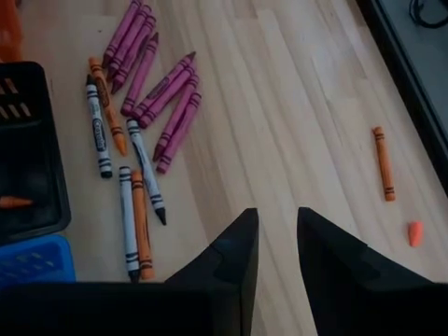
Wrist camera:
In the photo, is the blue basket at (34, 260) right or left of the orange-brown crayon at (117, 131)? left
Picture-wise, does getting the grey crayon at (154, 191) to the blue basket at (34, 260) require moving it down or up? down
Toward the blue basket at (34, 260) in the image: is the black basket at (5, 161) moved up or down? down
